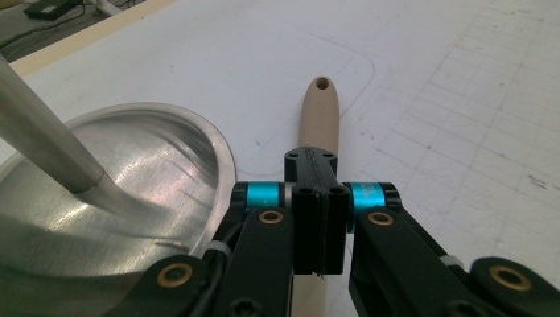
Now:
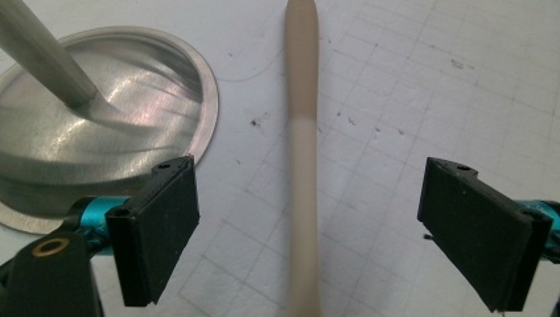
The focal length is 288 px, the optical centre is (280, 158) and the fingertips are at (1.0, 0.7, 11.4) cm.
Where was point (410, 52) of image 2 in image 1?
[472, 159]
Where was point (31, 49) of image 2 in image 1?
[32, 138]
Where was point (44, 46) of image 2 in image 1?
[48, 133]
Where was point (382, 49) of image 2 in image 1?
[436, 153]
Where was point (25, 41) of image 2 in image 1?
[28, 131]
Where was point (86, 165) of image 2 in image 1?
[84, 255]
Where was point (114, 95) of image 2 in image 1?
[126, 176]
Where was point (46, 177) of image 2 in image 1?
[36, 267]
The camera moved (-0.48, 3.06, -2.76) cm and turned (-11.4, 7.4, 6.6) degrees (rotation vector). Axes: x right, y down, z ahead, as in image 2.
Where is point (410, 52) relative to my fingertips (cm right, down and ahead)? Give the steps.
Match in image 1: (472, 159)
Lens distortion: small
With the camera's turn undone = (472, 159) rotated by (11.4, -7.4, -6.6) degrees = (422, 84)
Shift in y = 84 − 52 = 32 px
Pixels from centre = 84 − 158 = -74 px
Depth = (focal length × move down − pixels from centre × move ahead) ÷ shift = (288 × 3.06 − (-74) × (-2.76)) ÷ 32 = (881.28 − 204.24) ÷ 32 = 677.04 ÷ 32 = 21.2 cm
Right of the camera = (x − centre x) × depth ÷ focal length = (410 − 280) × 21.2 ÷ 288 = 9.6 cm
Down from the camera = (y − centre y) × depth ÷ focal length = (52 − 158) × 21.2 ÷ 288 = -7.8 cm
Offset = (right, down, depth) − fingertips = (9.6, -7.8, 21.2) − (1.0, 0.7, 11.4) = (8.6, -8.5, 9.8) cm
Between the fingers? no
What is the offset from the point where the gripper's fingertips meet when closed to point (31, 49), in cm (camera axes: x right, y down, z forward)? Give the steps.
Match in image 1: (32, 138)
Lens distortion: small
With the camera's turn undone = (32, 138) rotated by (11.4, -7.4, -6.6) degrees = (-54, 108)
Shift in x = -54 − 31 = -85 px
Pixels from centre = -54 − 280 = -334 px
Depth = (focal length × move right − pixels from centre × move ahead) ÷ shift = (288 × (-0.48) − (-334) × (-2.76)) ÷ (-85) = (-138.24 − 921.84) ÷ (-85) = -1060.08 ÷ (-85) = 12.5 cm
Right of the camera = (x − centre x) × depth ÷ focal length = (31 − 280) × 12.5 ÷ 288 = -10.8 cm
Down from the camera = (y − centre y) × depth ÷ focal length = (49 − 158) × 12.5 ÷ 288 = -4.7 cm
Offset = (right, down, depth) − fingertips = (-10.8, -4.7, 12.5) − (1.0, 0.7, 11.4) = (-11.8, -5.4, 1.1) cm
Between the fingers? no
